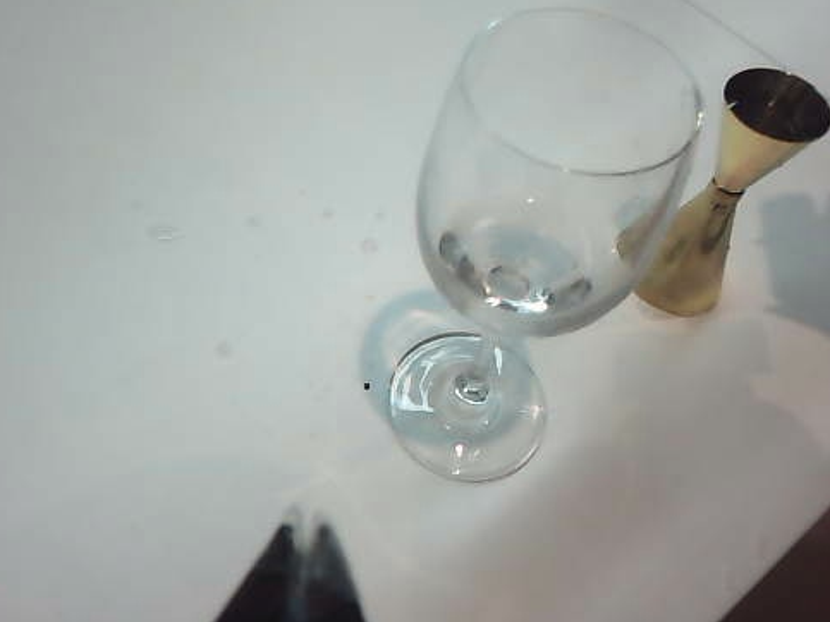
The side-to-side move that centers the gripper on the jigger seen at [774, 112] is 17.4cm to the right.
In the gripper's forward direction, the gap from the tips to the jigger seen at [774, 112] measures 25.4cm.
